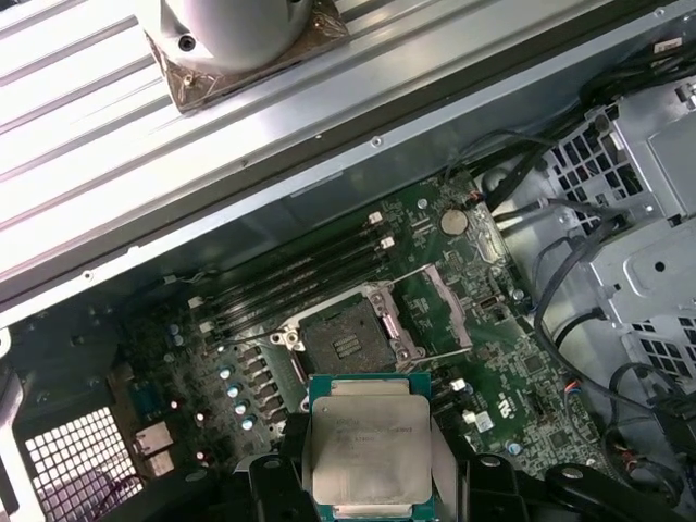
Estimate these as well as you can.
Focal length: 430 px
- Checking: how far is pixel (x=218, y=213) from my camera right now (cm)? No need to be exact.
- Along the camera's viewing axis, pixel (x=218, y=213) is 19 centimeters out.
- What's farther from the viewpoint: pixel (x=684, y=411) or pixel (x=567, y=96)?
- Between pixel (x=684, y=411) and pixel (x=567, y=96), the greater distance from the camera belongs to pixel (x=567, y=96).
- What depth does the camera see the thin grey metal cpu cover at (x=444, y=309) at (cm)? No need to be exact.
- In this image, the depth of the thin grey metal cpu cover at (x=444, y=309) is roughly 33 centimeters.
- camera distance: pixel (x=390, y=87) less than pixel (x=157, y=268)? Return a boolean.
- False
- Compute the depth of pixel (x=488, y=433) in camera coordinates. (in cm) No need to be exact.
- By my estimate, pixel (x=488, y=433) is 32 centimeters from the camera.
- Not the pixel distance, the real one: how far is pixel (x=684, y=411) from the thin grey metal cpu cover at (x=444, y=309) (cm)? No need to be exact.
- Between pixel (x=684, y=411) and the thin grey metal cpu cover at (x=444, y=309), the distance is 16 centimeters.
